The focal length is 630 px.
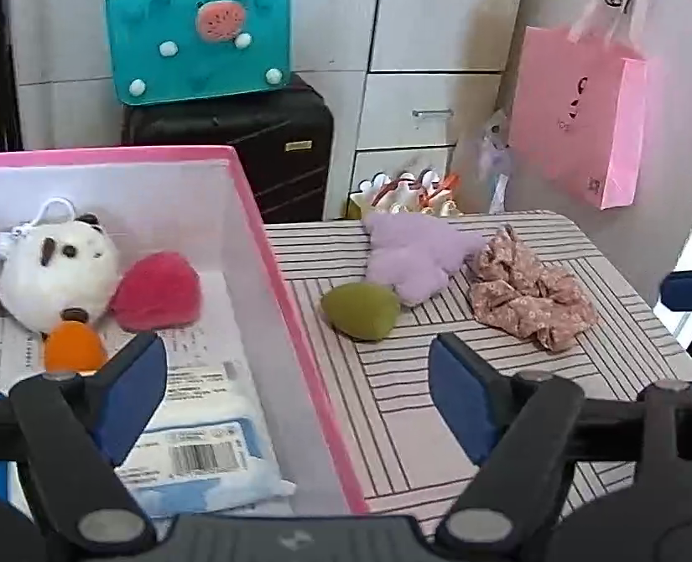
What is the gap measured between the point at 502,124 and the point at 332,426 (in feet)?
4.021

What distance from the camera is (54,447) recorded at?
78 millimetres

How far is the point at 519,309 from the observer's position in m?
0.470

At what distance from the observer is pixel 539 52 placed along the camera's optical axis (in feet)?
3.626

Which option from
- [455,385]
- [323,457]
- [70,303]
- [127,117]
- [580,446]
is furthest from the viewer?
[127,117]

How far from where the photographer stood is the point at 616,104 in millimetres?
932

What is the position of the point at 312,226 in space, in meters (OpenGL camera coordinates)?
(-0.030, 0.048, -0.551)

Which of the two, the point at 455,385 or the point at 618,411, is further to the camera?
the point at 455,385

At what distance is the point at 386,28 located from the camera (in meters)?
1.210

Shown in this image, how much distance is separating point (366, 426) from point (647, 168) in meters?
0.825

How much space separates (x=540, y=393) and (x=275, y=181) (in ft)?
3.329

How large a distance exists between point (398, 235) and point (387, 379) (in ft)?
0.429

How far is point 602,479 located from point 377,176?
1.149 m

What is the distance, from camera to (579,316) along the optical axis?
463mm

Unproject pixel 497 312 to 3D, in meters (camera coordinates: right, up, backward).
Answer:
(0.118, -0.026, -0.478)

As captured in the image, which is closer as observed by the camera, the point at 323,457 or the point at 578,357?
the point at 323,457

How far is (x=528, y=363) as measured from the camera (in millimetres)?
457

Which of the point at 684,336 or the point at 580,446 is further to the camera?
the point at 684,336

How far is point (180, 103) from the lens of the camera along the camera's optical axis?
98.6 cm

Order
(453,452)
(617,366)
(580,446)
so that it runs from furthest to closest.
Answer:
(617,366), (453,452), (580,446)

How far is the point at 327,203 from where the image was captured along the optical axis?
4.773 feet

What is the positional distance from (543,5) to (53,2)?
3.287ft

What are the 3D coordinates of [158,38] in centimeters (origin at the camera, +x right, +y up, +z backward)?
(-29.0, 37.4, -88.9)
